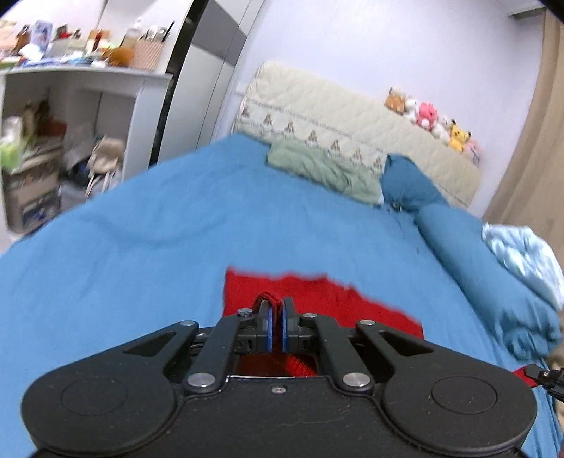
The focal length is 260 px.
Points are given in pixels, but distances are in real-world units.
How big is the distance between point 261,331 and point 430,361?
0.07 m

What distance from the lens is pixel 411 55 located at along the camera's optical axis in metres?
1.28

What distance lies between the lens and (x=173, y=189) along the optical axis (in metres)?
0.67

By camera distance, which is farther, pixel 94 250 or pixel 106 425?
pixel 94 250

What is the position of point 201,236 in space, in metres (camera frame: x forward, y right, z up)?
(0.554, -0.166, 0.023)

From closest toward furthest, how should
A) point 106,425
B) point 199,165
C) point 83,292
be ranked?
point 106,425, point 83,292, point 199,165

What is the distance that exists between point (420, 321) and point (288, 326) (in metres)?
0.61

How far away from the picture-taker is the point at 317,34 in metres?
1.33

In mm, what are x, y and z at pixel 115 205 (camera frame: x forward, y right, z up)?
(493, -358, 91)

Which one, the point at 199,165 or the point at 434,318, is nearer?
the point at 434,318

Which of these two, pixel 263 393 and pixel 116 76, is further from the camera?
pixel 116 76

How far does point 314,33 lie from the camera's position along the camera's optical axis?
133.3cm

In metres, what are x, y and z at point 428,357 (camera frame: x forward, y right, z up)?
(0.066, 0.046, -0.034)

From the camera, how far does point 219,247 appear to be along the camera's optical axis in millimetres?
547

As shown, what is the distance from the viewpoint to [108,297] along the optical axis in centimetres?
32.8

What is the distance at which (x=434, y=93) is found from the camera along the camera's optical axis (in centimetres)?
136.7

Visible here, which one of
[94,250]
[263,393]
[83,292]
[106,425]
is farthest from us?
[94,250]

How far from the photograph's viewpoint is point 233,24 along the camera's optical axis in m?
1.06

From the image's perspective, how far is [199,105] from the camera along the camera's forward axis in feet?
4.18

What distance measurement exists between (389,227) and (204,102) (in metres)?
1.21

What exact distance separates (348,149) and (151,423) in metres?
1.69

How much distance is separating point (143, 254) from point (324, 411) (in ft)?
1.50

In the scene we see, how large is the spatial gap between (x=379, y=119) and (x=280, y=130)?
25.44 inches
